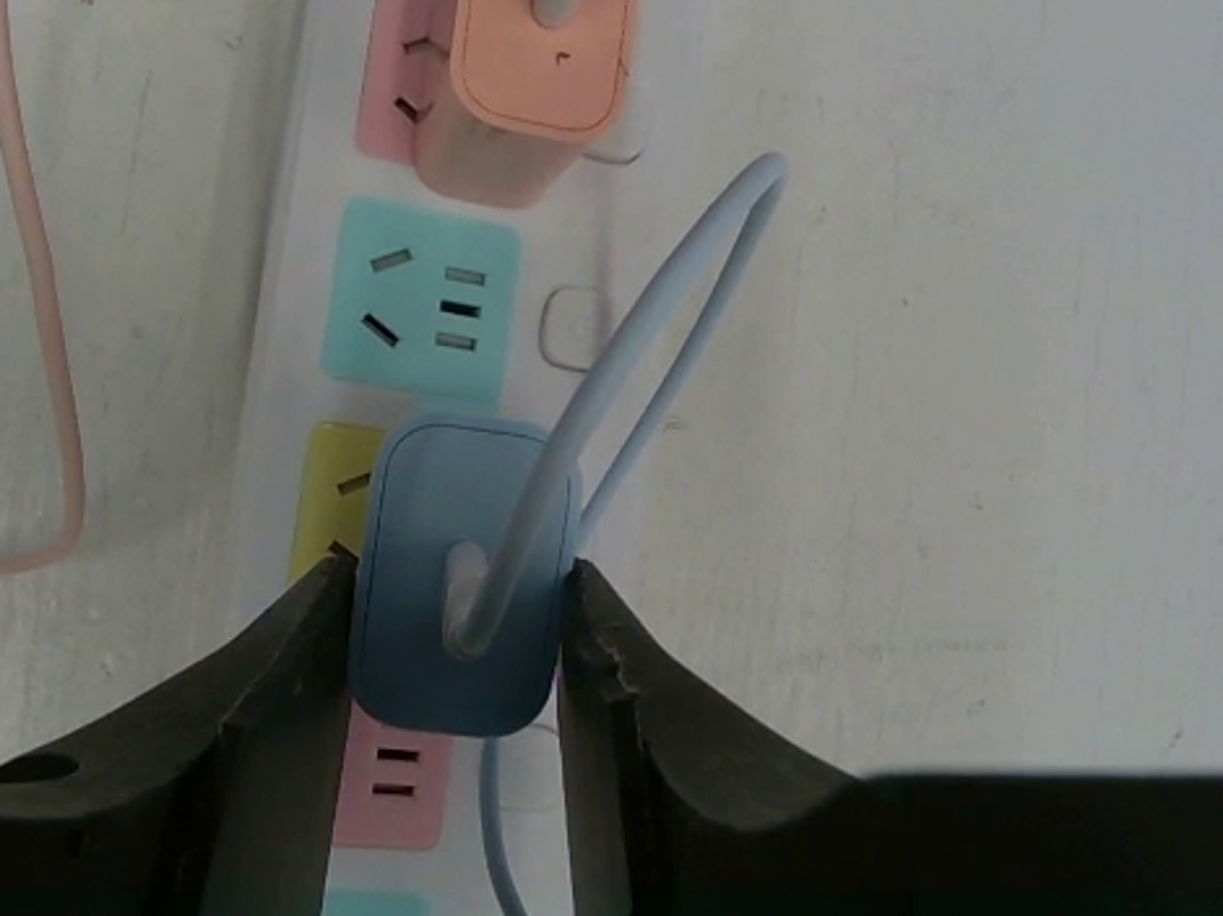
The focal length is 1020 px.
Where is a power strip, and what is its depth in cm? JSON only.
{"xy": [409, 297], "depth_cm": 18.7}
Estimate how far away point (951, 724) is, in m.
0.248
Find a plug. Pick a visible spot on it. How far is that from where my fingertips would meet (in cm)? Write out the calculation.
Where the fingertips would meet: pixel (457, 582), depth ≈ 14.9 cm
Plug: pixel (526, 100), depth ≈ 15.0 cm
Ahead = object depth − fingertip depth = 15.0 − 14.9 = 0.1 cm
Right of the fingertips ≈ 1.0 cm
Down from the fingertips ≈ -7.1 cm
Total distance = √(ahead² + right² + down²) = √(0.1² + 1.0² + (-7.1)²) = 7.2 cm
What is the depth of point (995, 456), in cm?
25.3
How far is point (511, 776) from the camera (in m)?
0.190
